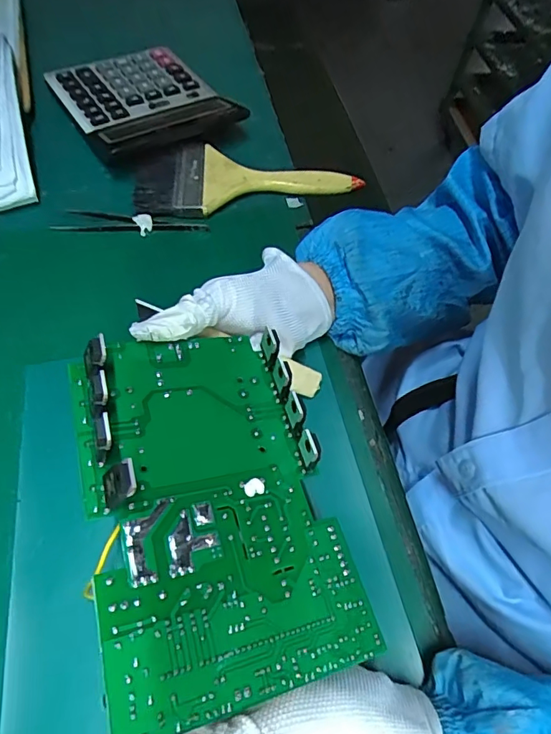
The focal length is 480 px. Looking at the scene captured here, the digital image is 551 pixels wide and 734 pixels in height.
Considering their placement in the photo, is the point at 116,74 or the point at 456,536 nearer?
the point at 456,536

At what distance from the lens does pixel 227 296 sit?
0.293 metres

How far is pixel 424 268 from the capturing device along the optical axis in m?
0.361

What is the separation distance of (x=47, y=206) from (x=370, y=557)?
391mm

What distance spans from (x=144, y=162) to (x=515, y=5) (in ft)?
5.135

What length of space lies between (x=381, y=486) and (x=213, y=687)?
172mm

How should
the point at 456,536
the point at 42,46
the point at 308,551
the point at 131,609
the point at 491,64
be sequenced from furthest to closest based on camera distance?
the point at 491,64, the point at 42,46, the point at 456,536, the point at 308,551, the point at 131,609

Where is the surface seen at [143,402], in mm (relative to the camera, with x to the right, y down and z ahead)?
(-68, 18, 248)

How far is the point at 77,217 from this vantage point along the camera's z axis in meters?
0.421

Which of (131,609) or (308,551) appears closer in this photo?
(131,609)

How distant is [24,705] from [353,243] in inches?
13.51

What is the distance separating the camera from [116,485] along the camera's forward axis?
20.0 centimetres

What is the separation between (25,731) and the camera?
25.8 cm

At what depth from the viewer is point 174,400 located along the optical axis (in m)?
0.256

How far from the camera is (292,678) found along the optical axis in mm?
196

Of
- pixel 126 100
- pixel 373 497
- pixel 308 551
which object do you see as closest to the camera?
pixel 308 551

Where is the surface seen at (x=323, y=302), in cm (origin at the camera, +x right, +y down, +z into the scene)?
(3.4, -4.7, 35.0)

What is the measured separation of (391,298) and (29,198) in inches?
12.73

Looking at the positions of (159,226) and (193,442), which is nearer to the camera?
(193,442)

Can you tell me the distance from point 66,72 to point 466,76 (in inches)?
60.22

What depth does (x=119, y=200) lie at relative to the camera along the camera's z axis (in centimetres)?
43.0

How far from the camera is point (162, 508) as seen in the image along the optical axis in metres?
0.221

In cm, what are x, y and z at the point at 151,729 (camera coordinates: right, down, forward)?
(-4.4, 12.9, 17.3)
